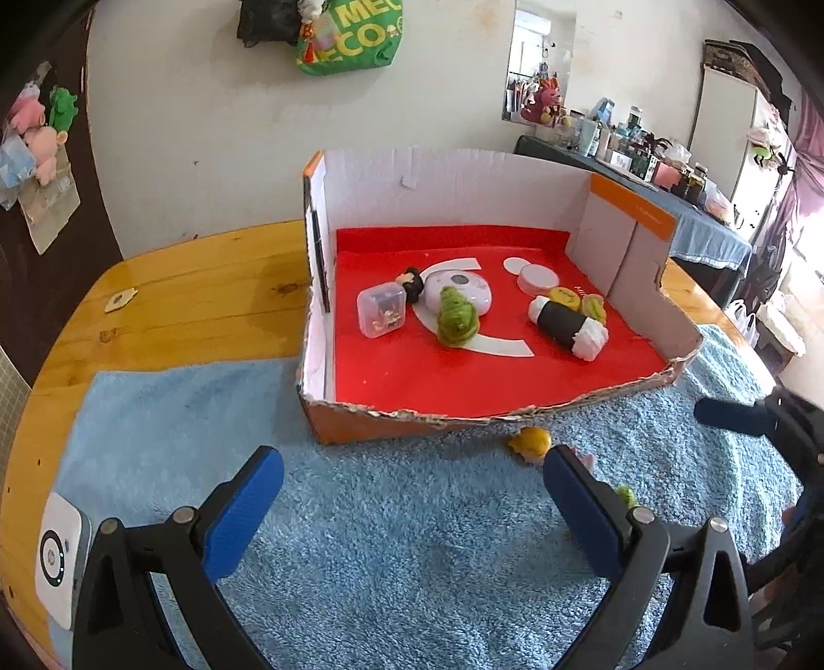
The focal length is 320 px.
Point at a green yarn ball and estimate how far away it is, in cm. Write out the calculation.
Position in the image: (456, 322)
Edge pixels: (453, 347), (462, 293)
Apparent size = √((462 − 453)² + (347 − 293)²) = 55 px
Real size ≈ 3.7 cm
Depth = focal length × real size ÷ apparent size = 320 × 3.7 ÷ 55 = 21.5 cm
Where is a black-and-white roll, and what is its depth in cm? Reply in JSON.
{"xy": [567, 328], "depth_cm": 21.2}
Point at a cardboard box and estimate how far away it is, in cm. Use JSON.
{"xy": [464, 170], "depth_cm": 25.8}
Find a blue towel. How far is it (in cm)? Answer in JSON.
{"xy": [392, 541], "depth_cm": 13.1}
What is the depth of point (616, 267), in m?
0.257
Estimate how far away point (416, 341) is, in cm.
21.8
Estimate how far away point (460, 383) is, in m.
0.192
